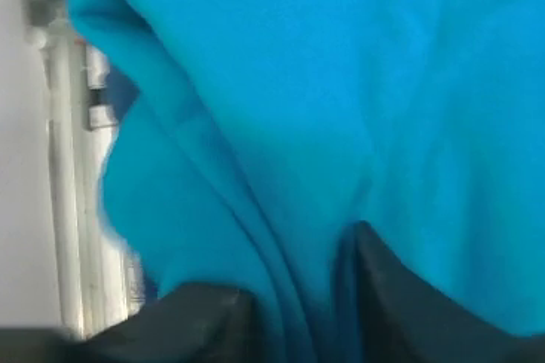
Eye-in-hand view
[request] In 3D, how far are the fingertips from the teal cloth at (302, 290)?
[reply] 3.1 cm
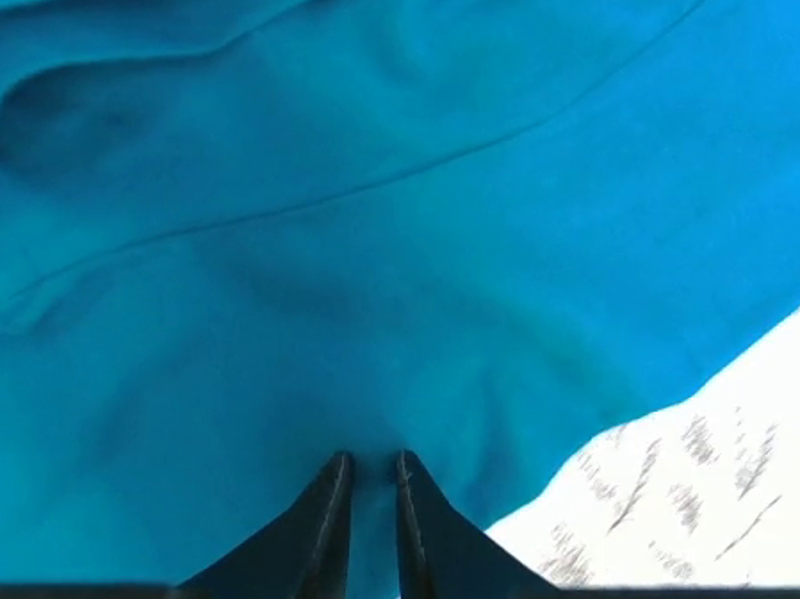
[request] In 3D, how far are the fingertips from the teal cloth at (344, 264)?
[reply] 4.3 cm
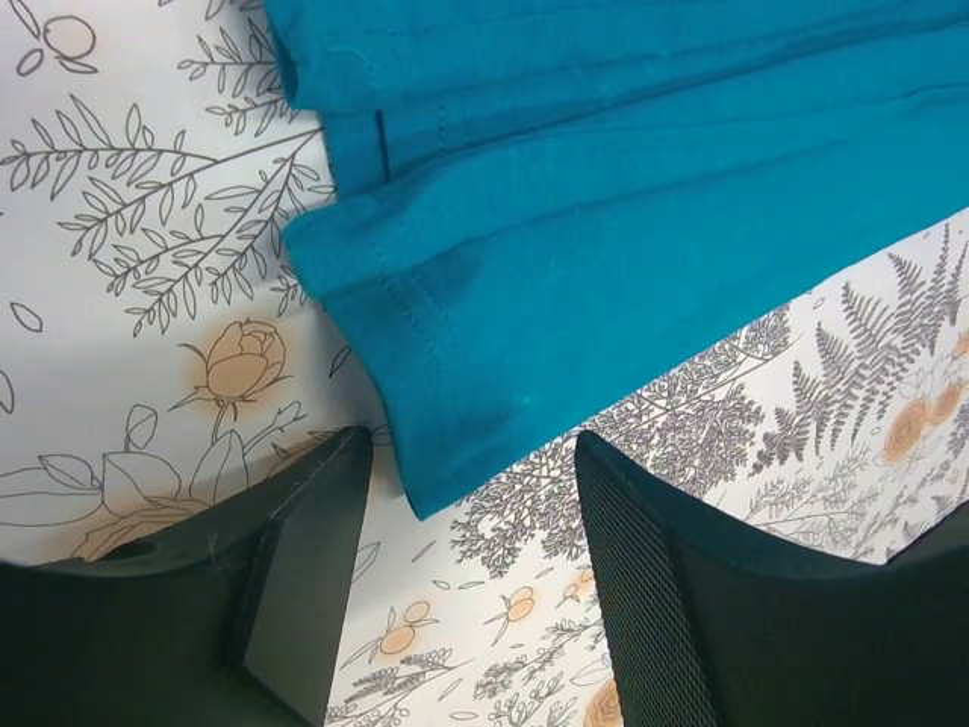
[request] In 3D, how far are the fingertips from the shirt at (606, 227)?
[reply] 6.8 cm
